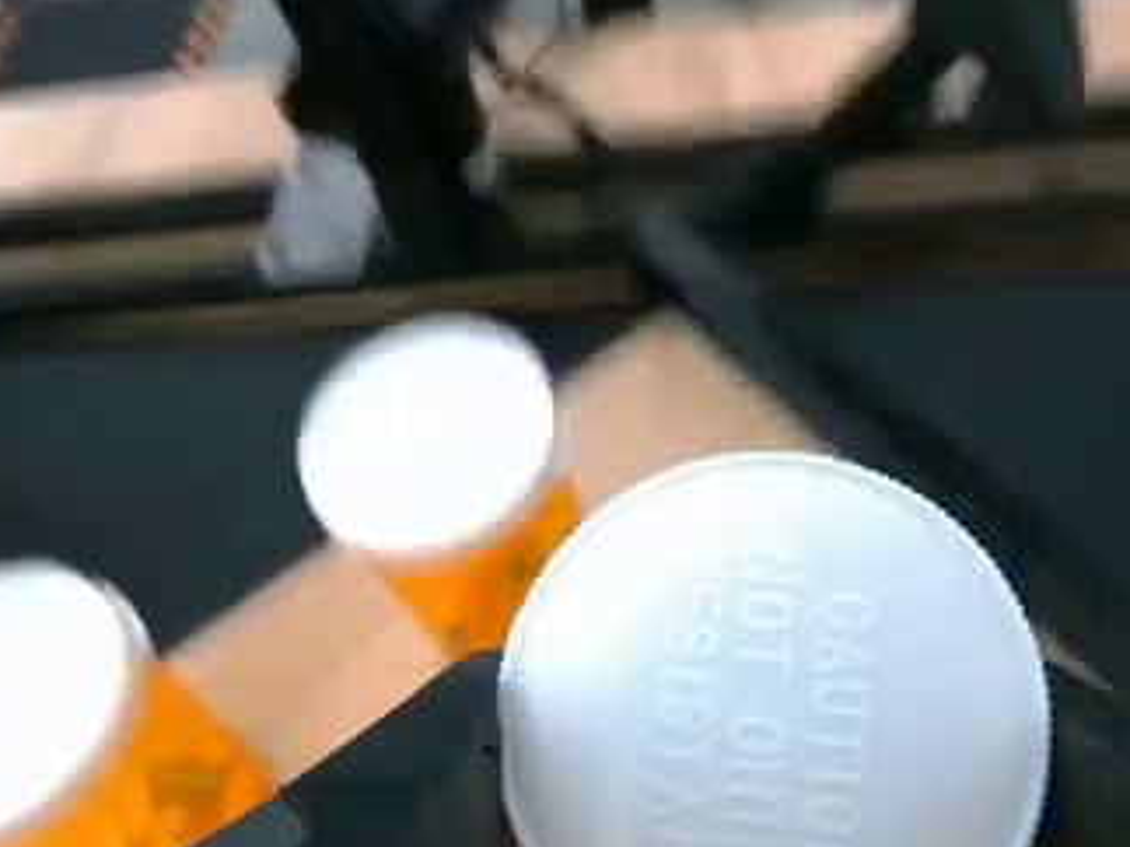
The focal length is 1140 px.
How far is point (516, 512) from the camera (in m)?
0.187
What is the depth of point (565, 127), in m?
0.537
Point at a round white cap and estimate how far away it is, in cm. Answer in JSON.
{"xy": [432, 418], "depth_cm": 19.3}
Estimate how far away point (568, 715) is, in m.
0.089
